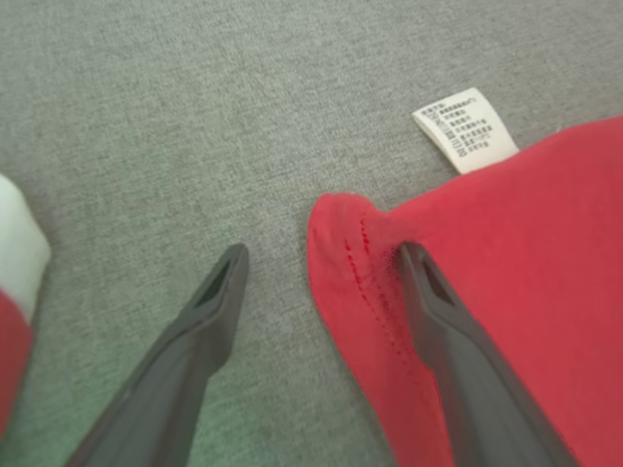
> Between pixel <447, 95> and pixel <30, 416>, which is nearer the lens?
pixel <30, 416>
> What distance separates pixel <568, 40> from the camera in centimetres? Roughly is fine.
15 centimeters
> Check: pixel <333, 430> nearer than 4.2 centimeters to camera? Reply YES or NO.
NO
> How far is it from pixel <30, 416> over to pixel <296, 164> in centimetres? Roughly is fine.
9 centimeters
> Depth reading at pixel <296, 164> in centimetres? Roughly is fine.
11 centimeters
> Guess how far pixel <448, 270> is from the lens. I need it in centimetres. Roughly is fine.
10 centimeters
